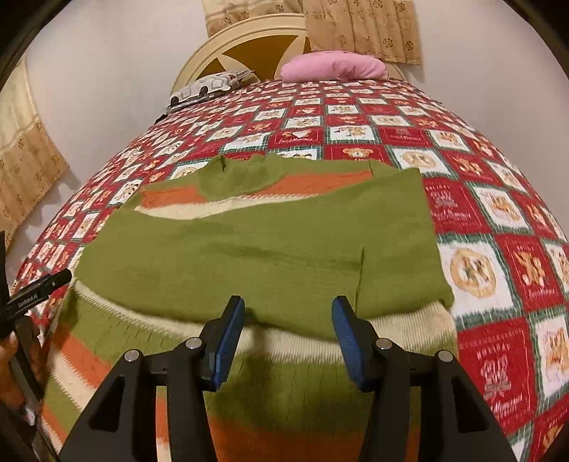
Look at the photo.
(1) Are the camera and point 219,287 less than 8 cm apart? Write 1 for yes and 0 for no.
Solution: 0
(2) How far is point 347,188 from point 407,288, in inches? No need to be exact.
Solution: 5 in.
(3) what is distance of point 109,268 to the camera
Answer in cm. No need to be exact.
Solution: 18 cm.
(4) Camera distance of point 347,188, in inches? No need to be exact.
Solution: 8 in.
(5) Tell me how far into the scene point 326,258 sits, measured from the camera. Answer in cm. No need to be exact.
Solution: 16 cm.
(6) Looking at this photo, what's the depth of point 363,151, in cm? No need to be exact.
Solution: 28 cm.
